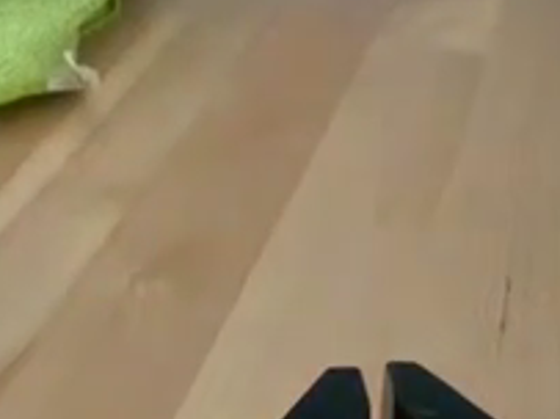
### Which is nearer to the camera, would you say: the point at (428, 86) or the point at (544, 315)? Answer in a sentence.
Out of the point at (428, 86) and the point at (544, 315), closest to the camera is the point at (544, 315).

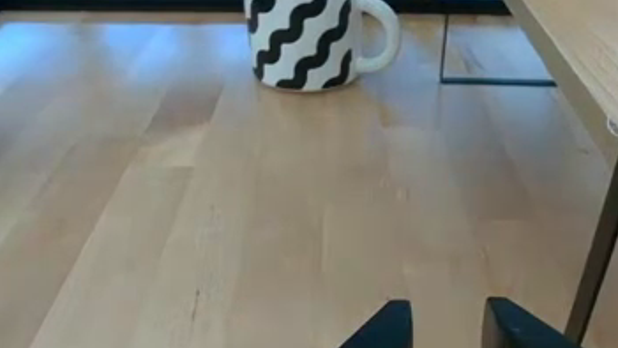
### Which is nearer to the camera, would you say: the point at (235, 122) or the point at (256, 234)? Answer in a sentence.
Out of the point at (235, 122) and the point at (256, 234), closest to the camera is the point at (256, 234).

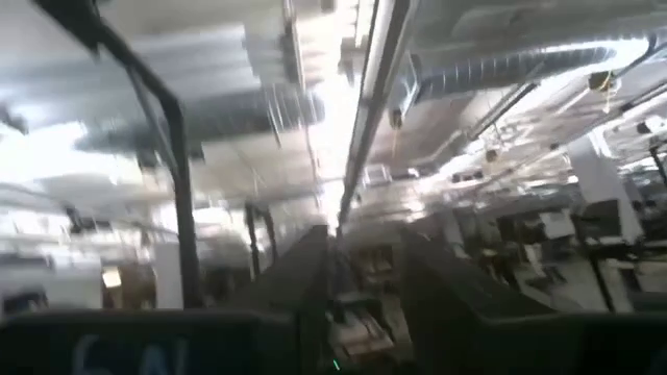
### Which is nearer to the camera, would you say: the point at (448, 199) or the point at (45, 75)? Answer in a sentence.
Out of the point at (448, 199) and the point at (45, 75), closest to the camera is the point at (45, 75).

